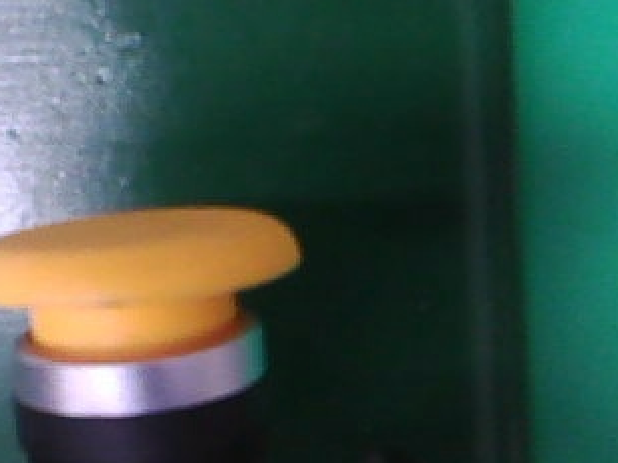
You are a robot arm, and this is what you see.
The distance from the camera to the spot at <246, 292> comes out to 16.7 cm.
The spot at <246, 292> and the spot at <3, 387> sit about 4.4 cm from each other.
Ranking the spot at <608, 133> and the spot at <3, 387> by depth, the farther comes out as the spot at <608, 133>.
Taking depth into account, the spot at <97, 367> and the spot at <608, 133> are 18.6 cm apart.
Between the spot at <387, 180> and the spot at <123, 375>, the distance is 8.9 cm.
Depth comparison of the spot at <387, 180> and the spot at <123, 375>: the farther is the spot at <387, 180>.
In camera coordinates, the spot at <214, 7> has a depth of 16.6 cm.
